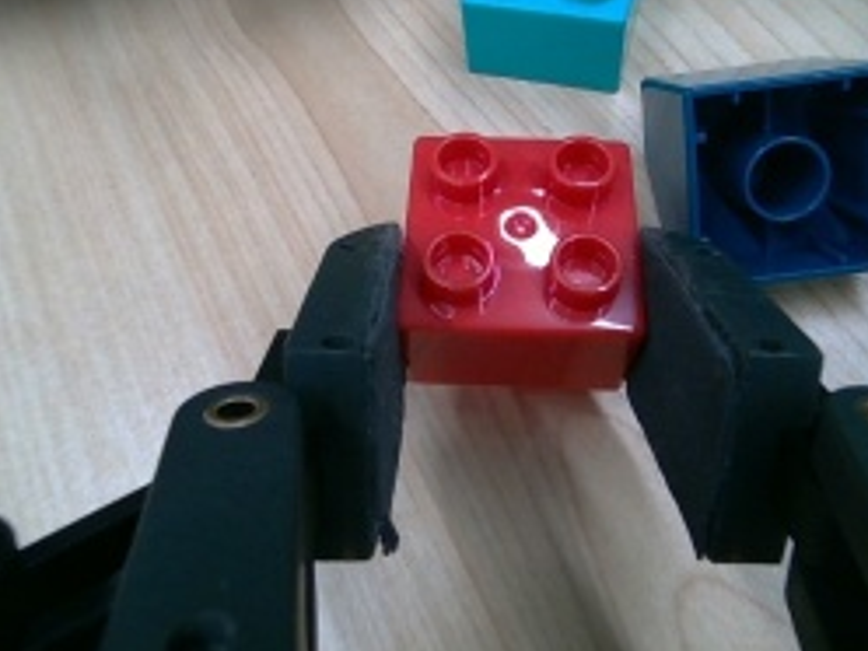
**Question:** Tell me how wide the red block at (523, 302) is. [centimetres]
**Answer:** 2.9 cm

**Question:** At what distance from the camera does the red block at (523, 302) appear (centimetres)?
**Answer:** 9.1 cm

